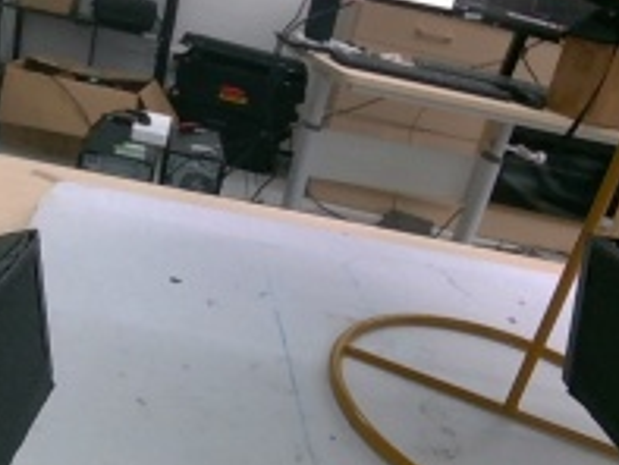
Prompt: Estimate, in the real 3D scene, the distance from point (246, 171) to point (498, 14).
Response: 4.1 ft

Prompt: Say which is more distant from the camera: point (444, 205) or point (155, 186).
Response: Point (444, 205)

Prompt: If you measured straight from point (61, 42) to point (205, 369) with a ruler, what would you get?
Response: 10.4 ft

Prompt: Is point (205, 369) nearer the camera than point (246, 171), or is it the reverse?
Response: Point (205, 369)

Prompt: In this picture, how far from the camera is point (498, 14)?
Response: 6.5 ft

